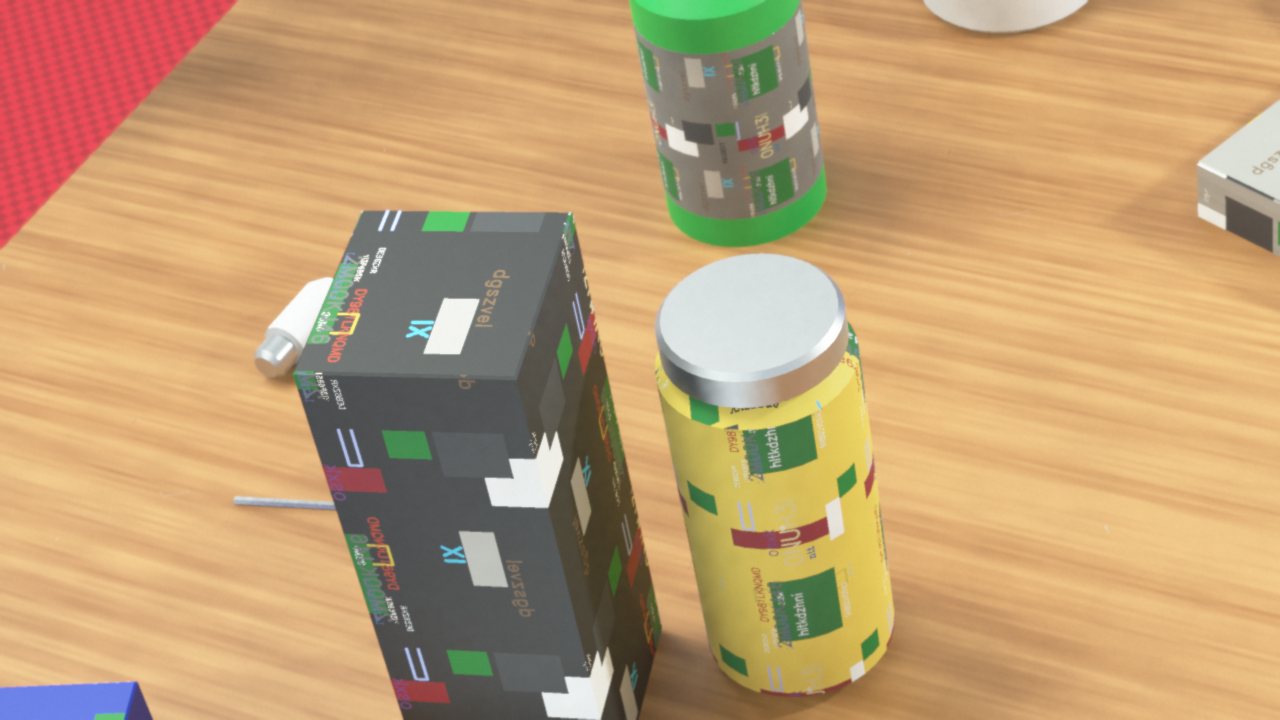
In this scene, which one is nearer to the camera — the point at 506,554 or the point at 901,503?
the point at 506,554

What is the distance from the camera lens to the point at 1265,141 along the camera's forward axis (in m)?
1.08

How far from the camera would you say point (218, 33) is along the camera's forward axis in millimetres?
1303

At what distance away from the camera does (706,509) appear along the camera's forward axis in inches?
34.77

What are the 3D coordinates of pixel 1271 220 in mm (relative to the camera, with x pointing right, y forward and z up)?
(246, 1062, 54)

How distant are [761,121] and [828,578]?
0.25 m

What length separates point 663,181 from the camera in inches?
44.60

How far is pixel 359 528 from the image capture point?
85.0cm

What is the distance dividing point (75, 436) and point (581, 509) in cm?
31.6

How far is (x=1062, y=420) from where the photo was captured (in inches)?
40.17

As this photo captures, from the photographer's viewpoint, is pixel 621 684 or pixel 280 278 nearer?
pixel 621 684

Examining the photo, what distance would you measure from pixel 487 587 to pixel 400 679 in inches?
2.41

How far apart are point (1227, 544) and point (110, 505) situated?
0.43 meters

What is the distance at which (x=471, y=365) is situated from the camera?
798 millimetres

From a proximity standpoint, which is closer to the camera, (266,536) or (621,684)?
(621,684)

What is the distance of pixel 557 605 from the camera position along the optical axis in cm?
85.7

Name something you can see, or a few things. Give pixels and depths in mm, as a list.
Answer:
- jar [775,473]: 861 mm

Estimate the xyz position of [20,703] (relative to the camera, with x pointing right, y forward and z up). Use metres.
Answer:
(-0.213, 0.938, -0.118)
